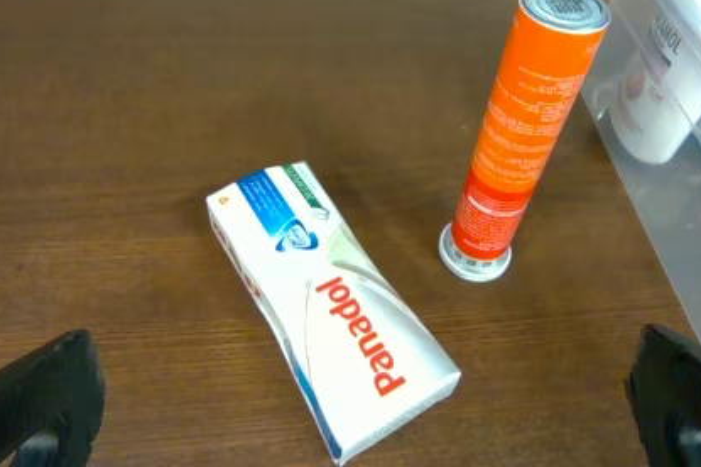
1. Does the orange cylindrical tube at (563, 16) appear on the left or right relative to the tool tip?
Right
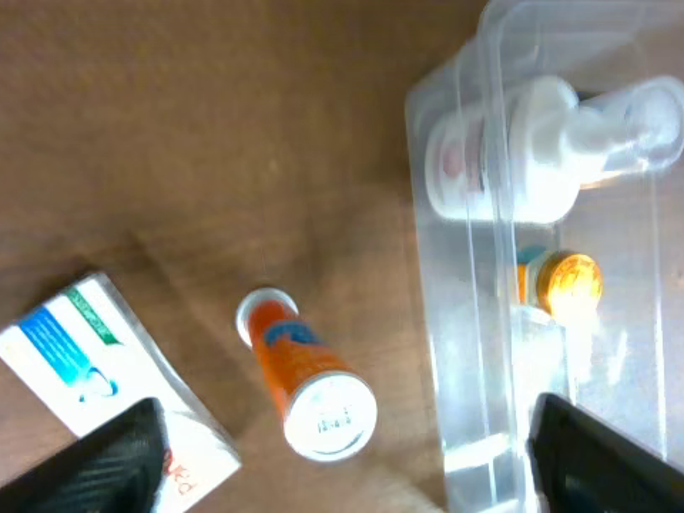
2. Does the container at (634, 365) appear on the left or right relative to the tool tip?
Right
